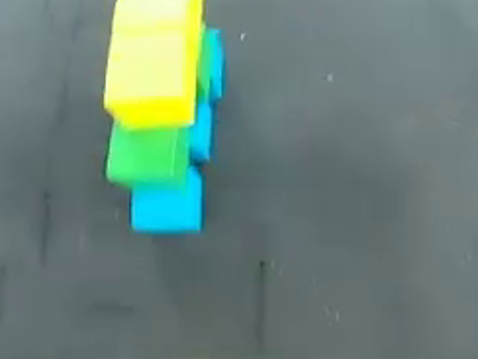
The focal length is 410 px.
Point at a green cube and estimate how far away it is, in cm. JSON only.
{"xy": [145, 157], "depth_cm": 17.0}
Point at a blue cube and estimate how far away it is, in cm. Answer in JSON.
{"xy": [163, 210], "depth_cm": 19.6}
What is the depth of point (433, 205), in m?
0.214
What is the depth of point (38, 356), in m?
0.226
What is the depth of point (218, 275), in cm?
22.2
